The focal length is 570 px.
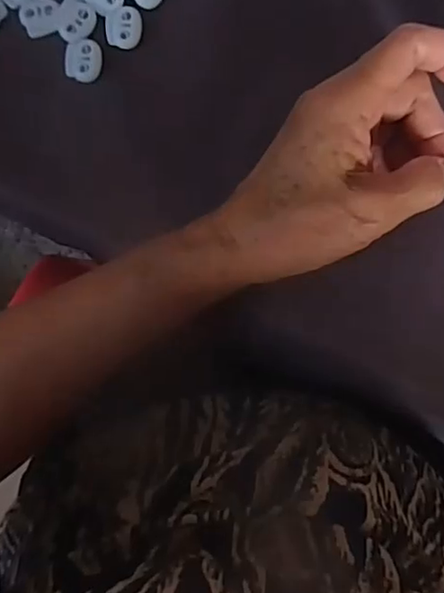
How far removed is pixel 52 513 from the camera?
1.092ft

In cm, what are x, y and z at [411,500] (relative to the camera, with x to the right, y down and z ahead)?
(10.2, 10.9, 30.3)

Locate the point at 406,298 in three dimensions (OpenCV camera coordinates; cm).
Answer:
(10.4, 0.1, 31.6)

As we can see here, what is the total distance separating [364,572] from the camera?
0.861ft

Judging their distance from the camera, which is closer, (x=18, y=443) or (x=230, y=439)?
(x=18, y=443)

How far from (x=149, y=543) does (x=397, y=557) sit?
0.390 feet

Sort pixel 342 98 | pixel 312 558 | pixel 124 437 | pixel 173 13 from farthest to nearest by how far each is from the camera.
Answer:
pixel 124 437, pixel 173 13, pixel 312 558, pixel 342 98

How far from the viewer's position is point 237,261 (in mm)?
247

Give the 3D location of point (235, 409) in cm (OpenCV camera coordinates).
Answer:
(0.9, 6.7, 34.2)

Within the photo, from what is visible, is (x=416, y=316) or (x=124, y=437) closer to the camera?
(x=416, y=316)

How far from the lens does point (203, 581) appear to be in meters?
0.239

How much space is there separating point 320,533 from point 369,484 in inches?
1.83

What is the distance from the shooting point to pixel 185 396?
0.351 meters

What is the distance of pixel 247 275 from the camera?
0.251 m

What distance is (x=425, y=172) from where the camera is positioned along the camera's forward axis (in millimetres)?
238

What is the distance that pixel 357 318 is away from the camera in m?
0.328

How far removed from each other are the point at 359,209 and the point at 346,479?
14.7cm

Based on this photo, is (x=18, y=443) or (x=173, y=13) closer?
(x=18, y=443)

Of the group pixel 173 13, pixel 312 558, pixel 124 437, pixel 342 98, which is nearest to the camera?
pixel 342 98

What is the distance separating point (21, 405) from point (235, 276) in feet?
0.377

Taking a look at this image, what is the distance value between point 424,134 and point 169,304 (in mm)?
142

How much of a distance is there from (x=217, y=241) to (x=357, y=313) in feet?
0.388

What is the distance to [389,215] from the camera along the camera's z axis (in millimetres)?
233
